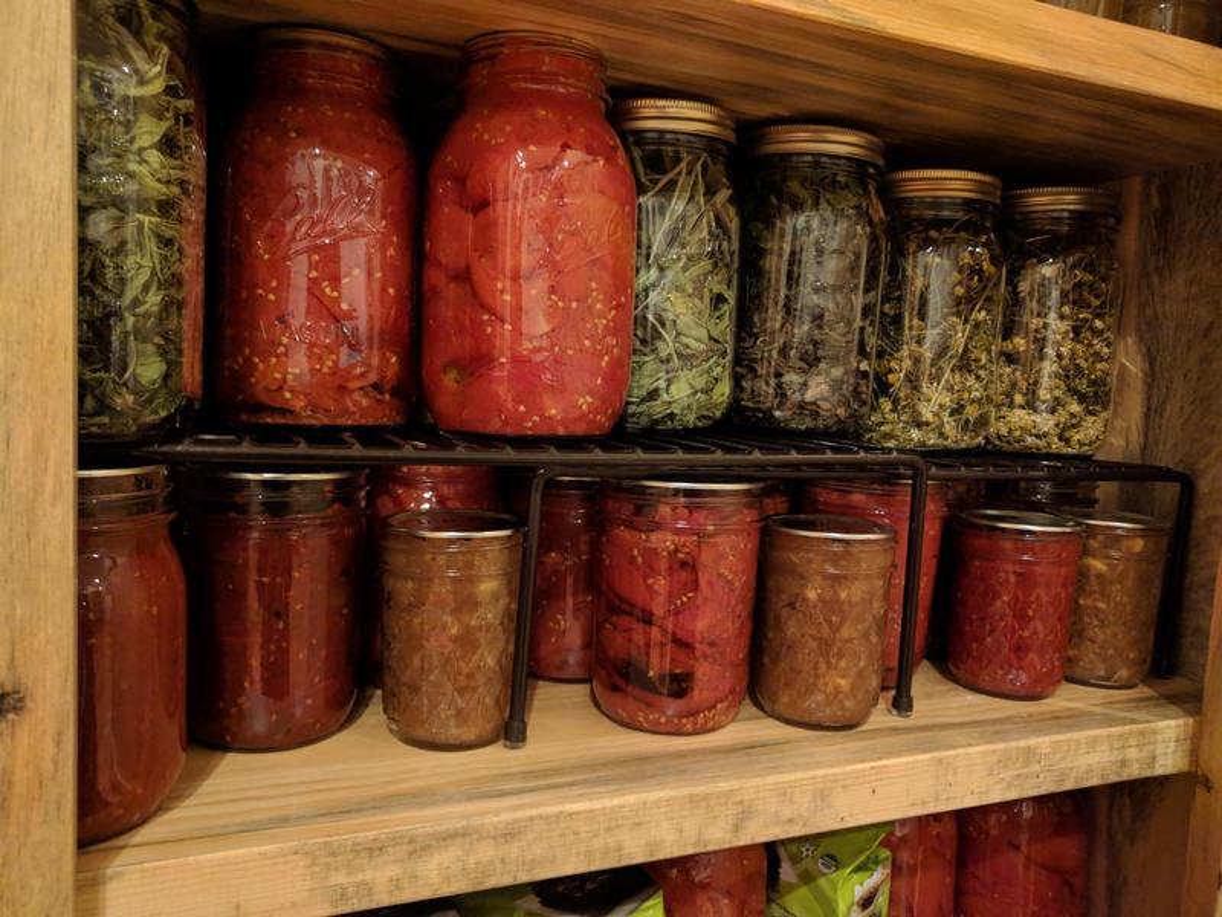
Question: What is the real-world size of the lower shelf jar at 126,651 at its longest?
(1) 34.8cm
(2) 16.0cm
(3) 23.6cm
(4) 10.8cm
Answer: 2

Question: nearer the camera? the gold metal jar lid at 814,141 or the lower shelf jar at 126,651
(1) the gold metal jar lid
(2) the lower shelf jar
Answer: 2

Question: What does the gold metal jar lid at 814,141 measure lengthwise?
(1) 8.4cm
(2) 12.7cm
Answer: 1

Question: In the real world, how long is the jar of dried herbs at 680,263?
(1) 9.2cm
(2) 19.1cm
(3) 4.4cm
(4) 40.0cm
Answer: 2

